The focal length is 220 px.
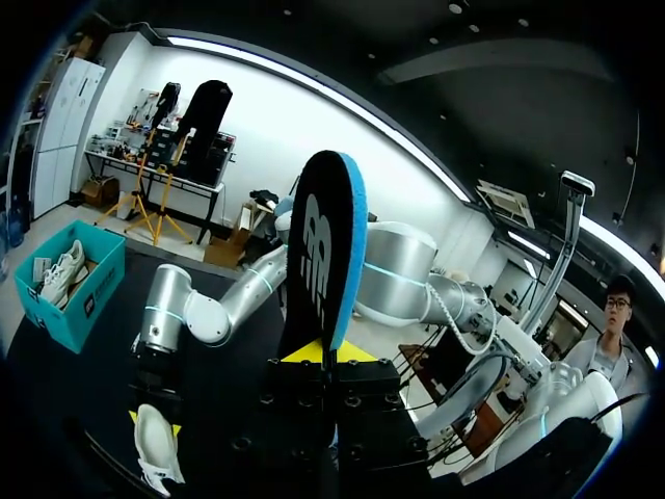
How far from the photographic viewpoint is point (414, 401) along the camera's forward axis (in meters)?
1.72

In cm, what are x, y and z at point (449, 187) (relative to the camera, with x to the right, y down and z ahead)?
(251.6, -142.2, 402.3)

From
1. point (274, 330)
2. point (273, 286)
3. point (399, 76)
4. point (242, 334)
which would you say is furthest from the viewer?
point (399, 76)

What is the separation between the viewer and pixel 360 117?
2.90 metres

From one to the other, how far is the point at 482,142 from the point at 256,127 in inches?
147.68

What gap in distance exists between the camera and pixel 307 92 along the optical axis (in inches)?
99.93

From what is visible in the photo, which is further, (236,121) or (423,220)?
(423,220)

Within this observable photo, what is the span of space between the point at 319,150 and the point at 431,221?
277.0 centimetres

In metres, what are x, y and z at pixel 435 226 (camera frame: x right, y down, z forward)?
(2.280, -0.620, 4.358)

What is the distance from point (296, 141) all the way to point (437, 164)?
7.997ft

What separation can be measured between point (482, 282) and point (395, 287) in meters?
7.60

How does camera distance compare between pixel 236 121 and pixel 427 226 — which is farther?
pixel 427 226

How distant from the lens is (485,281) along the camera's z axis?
608.0 cm

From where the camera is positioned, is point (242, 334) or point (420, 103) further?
point (420, 103)

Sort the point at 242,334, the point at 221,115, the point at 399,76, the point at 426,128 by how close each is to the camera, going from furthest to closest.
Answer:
the point at 426,128, the point at 399,76, the point at 221,115, the point at 242,334

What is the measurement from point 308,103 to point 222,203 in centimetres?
191.1

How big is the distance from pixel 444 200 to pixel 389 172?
1.58 meters

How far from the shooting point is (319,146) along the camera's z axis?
2.96 metres

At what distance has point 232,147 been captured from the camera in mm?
2288

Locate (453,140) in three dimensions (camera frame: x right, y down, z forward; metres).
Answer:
(2.283, -2.116, 3.219)

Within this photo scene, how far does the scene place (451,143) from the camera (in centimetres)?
324.0

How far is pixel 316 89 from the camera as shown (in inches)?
96.45

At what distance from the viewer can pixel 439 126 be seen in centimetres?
302.4
